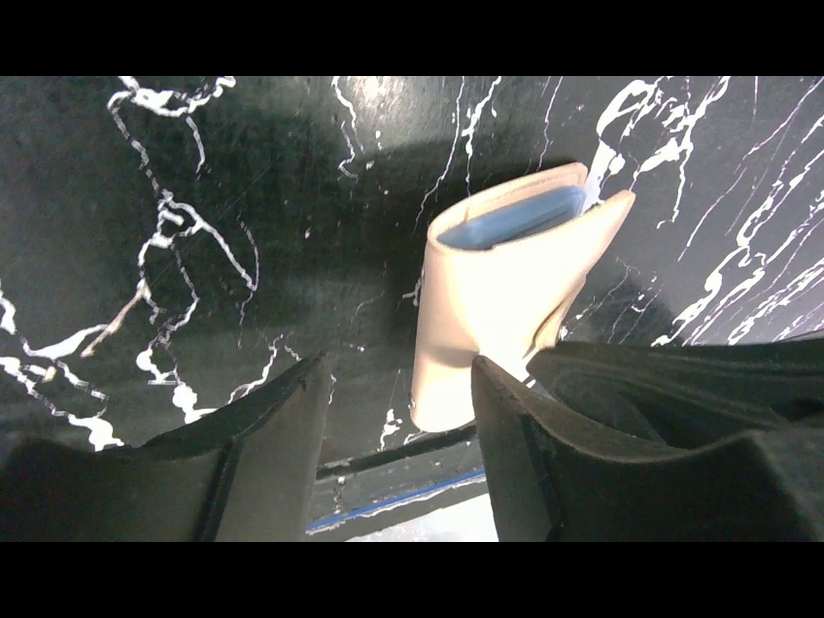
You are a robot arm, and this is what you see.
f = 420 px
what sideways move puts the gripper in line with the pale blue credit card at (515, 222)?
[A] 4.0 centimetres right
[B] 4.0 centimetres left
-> [A]
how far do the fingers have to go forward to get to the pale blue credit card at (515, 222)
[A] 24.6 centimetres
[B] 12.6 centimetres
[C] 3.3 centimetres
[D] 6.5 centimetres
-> [C]
